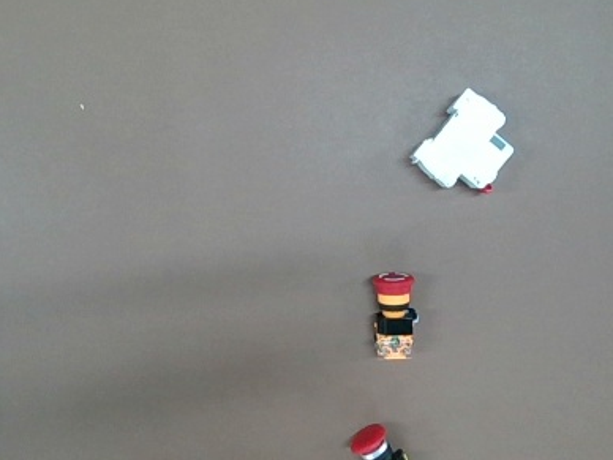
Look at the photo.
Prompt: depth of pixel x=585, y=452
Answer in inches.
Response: 22.8 inches

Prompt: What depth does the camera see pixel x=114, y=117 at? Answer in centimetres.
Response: 57.8 centimetres

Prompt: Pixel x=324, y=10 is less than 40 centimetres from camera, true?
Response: no

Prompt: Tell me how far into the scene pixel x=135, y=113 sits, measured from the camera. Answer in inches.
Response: 22.7 inches

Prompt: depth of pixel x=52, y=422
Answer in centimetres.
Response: 60.4 centimetres

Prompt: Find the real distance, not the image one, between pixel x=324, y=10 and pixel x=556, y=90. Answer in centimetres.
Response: 22.0 centimetres

